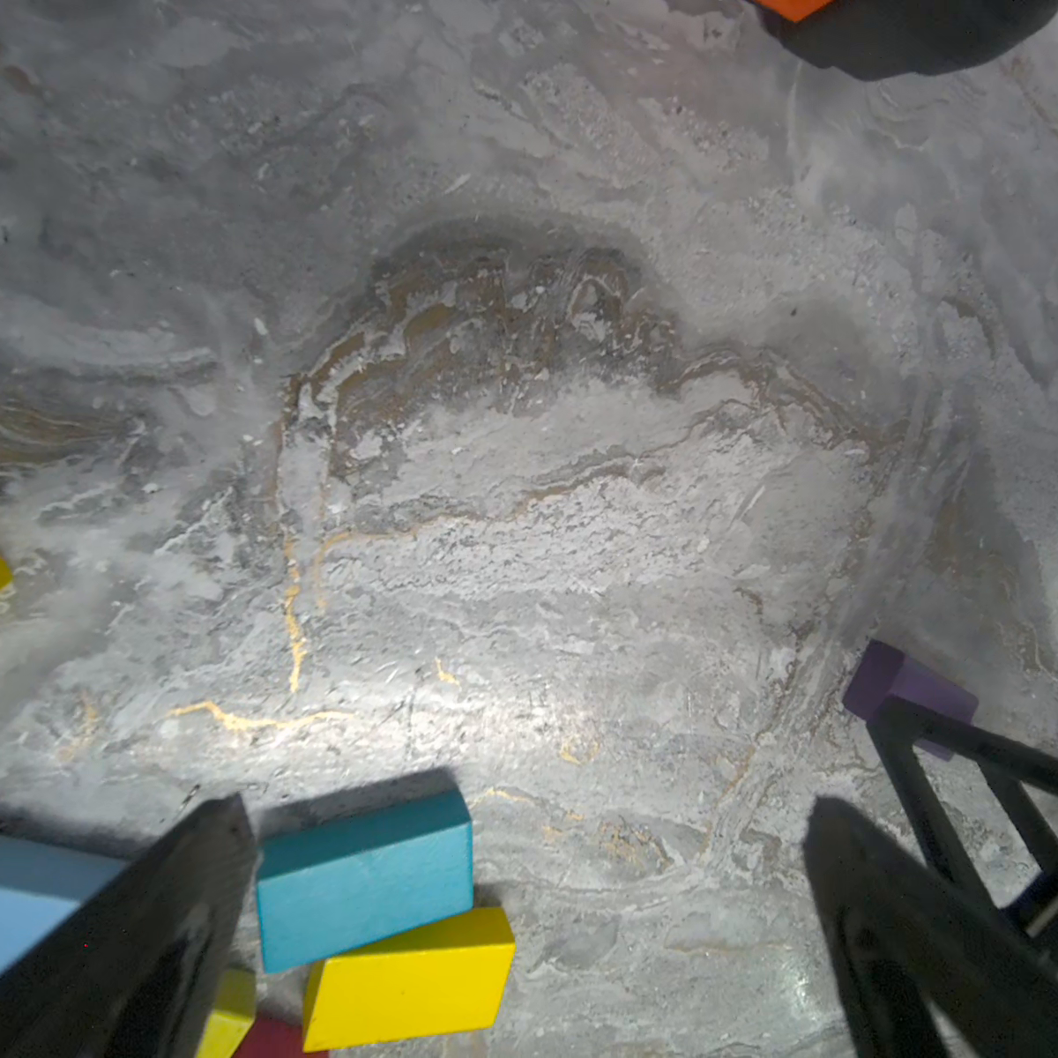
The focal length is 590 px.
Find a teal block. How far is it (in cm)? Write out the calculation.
Position in the image: (368, 878)
Edges: (348, 818), (380, 940)
Size in pixels = √((380 - 348)² + (940 - 818)²) = 126 px
Actual size ≈ 3.5 cm
Distance = focal length · actual size / size in pixels = 590 · 3.5 / 126 = 16.4 cm
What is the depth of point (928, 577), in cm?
25.1
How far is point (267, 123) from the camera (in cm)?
13.6
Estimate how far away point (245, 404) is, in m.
0.145
